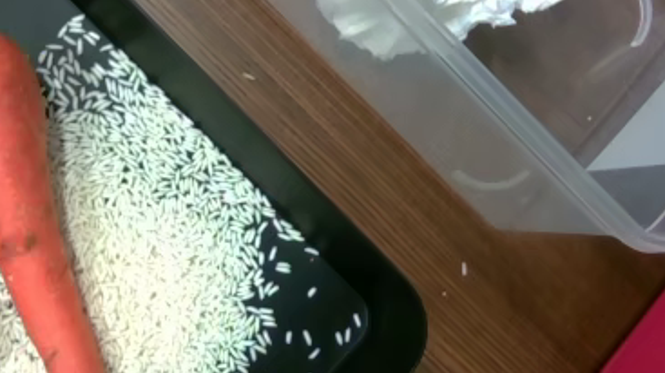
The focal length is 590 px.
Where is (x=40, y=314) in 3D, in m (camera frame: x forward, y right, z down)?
(0.209, -0.110, 0.048)

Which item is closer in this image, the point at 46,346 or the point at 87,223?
the point at 46,346

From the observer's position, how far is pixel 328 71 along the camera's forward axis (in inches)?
10.91

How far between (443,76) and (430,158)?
3.03 inches

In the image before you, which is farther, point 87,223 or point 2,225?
point 87,223

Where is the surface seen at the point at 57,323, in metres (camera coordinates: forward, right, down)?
(0.211, -0.105, 0.052)

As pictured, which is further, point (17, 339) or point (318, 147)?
point (318, 147)

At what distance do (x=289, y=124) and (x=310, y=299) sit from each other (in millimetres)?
80

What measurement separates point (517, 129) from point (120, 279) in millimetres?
163

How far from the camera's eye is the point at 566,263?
0.978ft

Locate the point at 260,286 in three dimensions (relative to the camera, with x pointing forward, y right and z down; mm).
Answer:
(254, -32, 44)

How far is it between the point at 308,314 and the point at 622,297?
0.162m

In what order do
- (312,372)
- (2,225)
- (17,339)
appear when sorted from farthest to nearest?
(312,372) > (17,339) > (2,225)

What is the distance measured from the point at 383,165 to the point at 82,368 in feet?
0.516

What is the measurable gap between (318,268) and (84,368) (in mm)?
106

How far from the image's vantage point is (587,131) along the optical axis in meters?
0.307

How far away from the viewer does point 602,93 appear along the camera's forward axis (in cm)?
31.1

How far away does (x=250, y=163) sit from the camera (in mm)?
250

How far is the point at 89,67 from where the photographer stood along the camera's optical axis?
0.247 meters

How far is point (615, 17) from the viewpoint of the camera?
0.318m

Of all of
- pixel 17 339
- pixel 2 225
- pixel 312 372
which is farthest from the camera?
pixel 312 372

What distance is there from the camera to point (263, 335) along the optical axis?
252mm

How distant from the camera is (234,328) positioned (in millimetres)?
249
